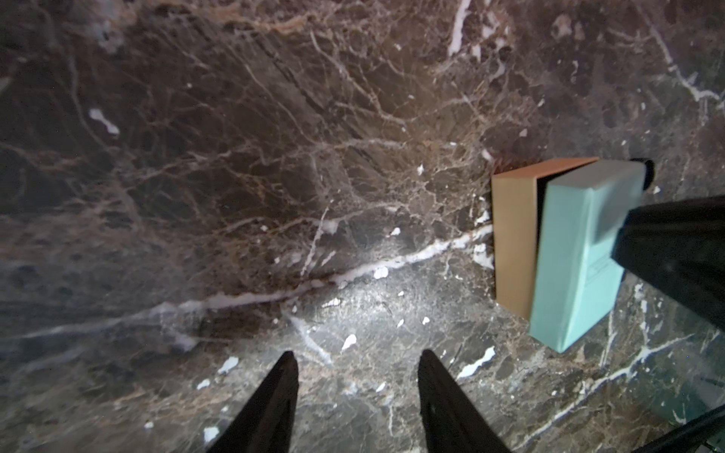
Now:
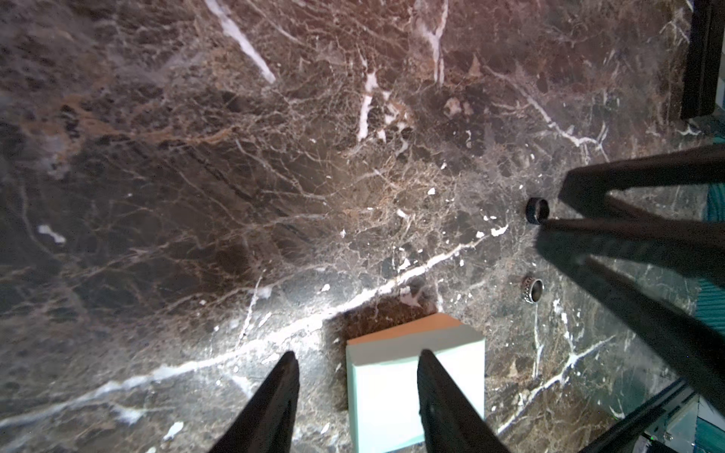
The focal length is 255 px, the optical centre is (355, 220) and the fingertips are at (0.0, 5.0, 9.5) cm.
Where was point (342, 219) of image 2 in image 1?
[421, 152]
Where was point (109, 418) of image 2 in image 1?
[163, 342]
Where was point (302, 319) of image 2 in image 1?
[368, 264]
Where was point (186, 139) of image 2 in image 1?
[255, 23]
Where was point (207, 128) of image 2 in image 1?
[278, 11]
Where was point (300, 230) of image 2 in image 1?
[373, 158]
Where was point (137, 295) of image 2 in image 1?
[194, 208]
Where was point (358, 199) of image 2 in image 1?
[441, 130]
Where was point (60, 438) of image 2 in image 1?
[115, 355]
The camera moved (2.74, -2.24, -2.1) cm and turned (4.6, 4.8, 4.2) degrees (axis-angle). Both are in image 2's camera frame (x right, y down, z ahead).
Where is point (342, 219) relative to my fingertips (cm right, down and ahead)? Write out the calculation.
Match in image 1: (421, 152)
Lens distortion: small
With the camera's turn undone = (421, 152) rotated by (-4.6, -4.8, -4.2) degrees = (393, 171)
Parallax in x = 393 - 342 = 51 px
Pixels from centre = 393 - 355 = 38 px
Depth = (focal length * move right - pixels from centre * move ahead) / parallax = (255 * 2.74 - 38 * (-2.1)) / 51 = (698.7 - (-79.8)) / 51 = 778.5 / 51 = 15.3 cm
Right of the camera = (x - centre x) * depth / focal length = (342 - 355) * 15.3 / 255 = -0.8 cm
Down from the camera = (y - centre y) * depth / focal length = (219 - 220) * 15.3 / 255 = -0.1 cm
From the fingertips = (right, down, depth) - fingertips = (-0.8, -0.1, 15.3) - (0.0, 5.0, 9.5) = (-0.8, -5.1, 5.8) cm
Would closing now pinch that exact spot? no
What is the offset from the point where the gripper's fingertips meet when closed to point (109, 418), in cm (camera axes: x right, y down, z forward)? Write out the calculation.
Match in image 1: (163, 342)
Lens distortion: small, but non-square pixels can throw off triangulation
Depth ~ 10.9 cm
Right of the camera ~ -10.6 cm
Down from the camera ~ 8.0 cm
From the fingertips = (right, down, depth) - fingertips = (-10.6, 8.0, 10.9) - (0.0, 5.0, 9.5) = (-10.6, 3.0, 1.4) cm
Would closing now pinch that exact spot? no
